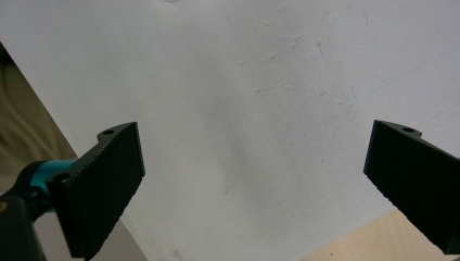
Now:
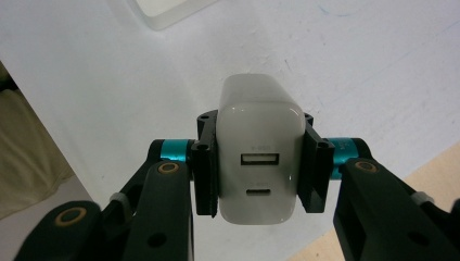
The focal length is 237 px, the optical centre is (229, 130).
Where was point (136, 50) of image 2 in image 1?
[145, 25]
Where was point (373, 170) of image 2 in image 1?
on the gripper
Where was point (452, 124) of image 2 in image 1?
out of view
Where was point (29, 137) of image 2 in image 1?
[36, 112]
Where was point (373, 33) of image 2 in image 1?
[430, 12]
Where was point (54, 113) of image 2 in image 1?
[55, 94]
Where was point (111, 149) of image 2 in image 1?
hidden
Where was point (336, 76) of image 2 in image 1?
[376, 65]
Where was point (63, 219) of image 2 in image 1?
on the gripper
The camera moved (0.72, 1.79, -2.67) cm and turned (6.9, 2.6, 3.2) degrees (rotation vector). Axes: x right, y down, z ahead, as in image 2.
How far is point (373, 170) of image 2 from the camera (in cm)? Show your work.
Match in image 1: it moves with the camera, so can't triangulate
Estimated depth ~ 7.1 cm
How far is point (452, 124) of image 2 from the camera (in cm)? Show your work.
Match in image 1: out of view, so can't triangulate
Estimated depth ~ 27.9 cm
